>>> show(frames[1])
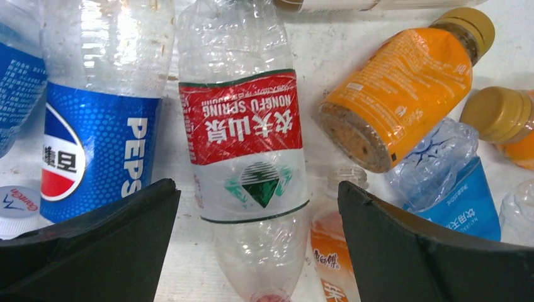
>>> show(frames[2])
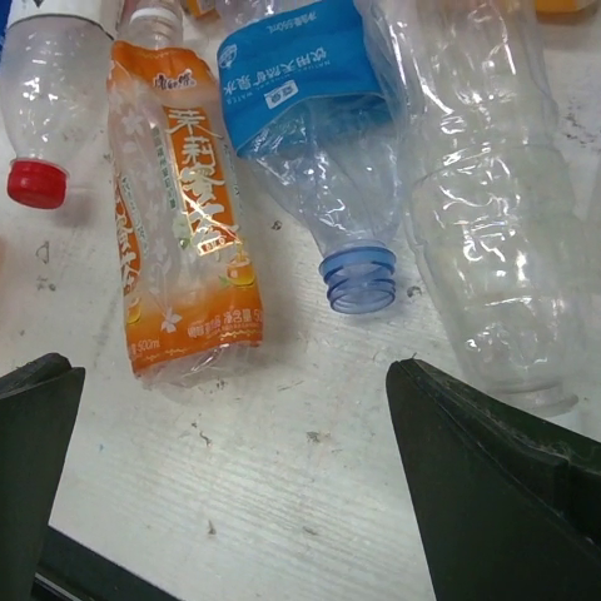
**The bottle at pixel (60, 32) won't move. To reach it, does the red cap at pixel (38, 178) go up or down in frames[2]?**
Up

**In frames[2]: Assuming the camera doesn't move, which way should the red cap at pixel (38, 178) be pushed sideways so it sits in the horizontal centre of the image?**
Right

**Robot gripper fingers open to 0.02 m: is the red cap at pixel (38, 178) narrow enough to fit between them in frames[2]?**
No

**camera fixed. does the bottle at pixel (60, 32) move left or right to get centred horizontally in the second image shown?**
Right

